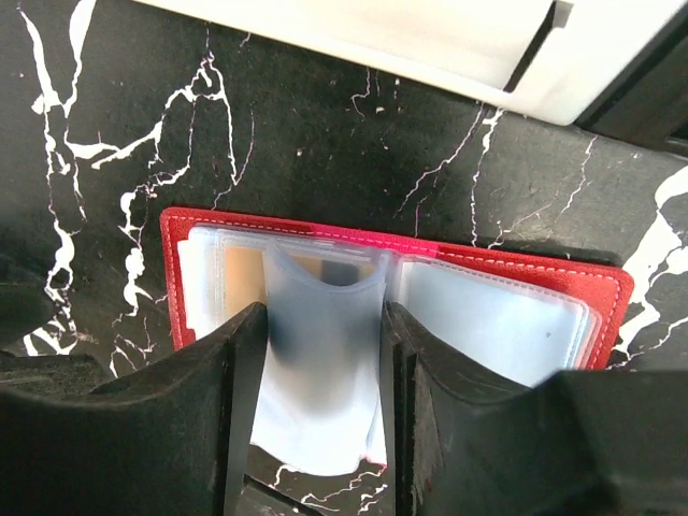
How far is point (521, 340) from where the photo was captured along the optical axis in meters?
0.142

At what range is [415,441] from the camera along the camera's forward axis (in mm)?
74

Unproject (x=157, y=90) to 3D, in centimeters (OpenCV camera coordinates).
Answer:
(-6.2, -5.7, 14.0)

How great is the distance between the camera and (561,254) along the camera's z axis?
132 mm

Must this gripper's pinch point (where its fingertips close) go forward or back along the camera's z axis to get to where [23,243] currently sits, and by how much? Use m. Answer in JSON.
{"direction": "forward", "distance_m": 0.032}

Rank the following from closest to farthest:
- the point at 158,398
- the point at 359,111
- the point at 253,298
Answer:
the point at 158,398, the point at 359,111, the point at 253,298

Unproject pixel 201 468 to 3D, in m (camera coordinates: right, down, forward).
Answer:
(-0.023, 0.033, 0.067)

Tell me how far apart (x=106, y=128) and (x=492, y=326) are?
15.2 centimetres

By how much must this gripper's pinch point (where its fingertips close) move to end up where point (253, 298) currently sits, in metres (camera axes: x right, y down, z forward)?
(-0.026, -0.003, 0.006)

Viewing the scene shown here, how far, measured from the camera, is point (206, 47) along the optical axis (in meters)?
0.131

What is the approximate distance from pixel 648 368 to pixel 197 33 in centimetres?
18.3

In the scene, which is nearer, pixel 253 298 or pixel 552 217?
pixel 552 217

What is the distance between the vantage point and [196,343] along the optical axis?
3.98 inches

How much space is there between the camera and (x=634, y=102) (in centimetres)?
7.7

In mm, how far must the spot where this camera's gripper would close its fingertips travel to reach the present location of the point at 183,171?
70

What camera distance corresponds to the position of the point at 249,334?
0.112 m

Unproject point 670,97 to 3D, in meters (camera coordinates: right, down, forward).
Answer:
(0.057, -0.029, 0.073)

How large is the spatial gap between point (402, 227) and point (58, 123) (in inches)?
5.15

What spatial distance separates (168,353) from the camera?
0.621ft

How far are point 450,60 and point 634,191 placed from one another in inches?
2.92

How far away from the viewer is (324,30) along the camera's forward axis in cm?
8.7

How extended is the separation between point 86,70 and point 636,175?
17.7 cm

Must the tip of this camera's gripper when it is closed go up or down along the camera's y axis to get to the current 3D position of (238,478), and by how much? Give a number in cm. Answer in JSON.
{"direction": "down", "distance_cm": 3.1}

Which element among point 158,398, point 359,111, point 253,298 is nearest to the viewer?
point 158,398

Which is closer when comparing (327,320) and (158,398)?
(158,398)

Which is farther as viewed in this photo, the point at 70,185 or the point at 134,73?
the point at 70,185
